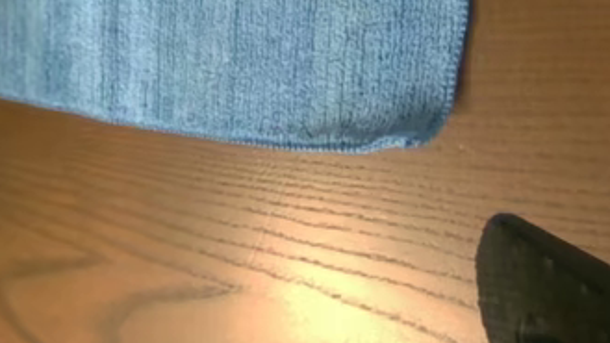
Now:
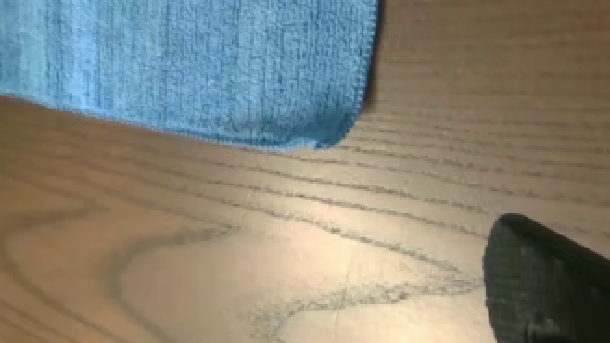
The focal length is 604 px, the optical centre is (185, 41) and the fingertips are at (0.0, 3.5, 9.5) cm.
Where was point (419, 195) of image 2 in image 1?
[422, 265]
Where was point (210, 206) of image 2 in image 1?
[212, 264]
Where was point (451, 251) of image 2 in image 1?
[450, 323]
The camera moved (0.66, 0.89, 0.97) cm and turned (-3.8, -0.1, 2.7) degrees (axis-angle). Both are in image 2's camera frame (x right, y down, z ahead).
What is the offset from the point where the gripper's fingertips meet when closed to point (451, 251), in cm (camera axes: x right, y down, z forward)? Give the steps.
Match in image 1: (450, 323)
Lens distortion: small, but the shift is too small to rely on once the turn is undone
Depth by eye ≈ 22.7 cm
Right of the camera = (x - centre x) × depth / focal length = (451 - 185) × 22.7 / 604 = 10.0 cm
Down from the camera = (y - centre y) × depth / focal length = (251 - 41) × 22.7 / 604 = 7.9 cm
From the fingertips = (right, down, depth) - fingertips = (10.0, 7.9, 22.7) - (0.0, 3.5, 9.5) = (10.0, 4.4, 13.2) cm
Between the fingers? no
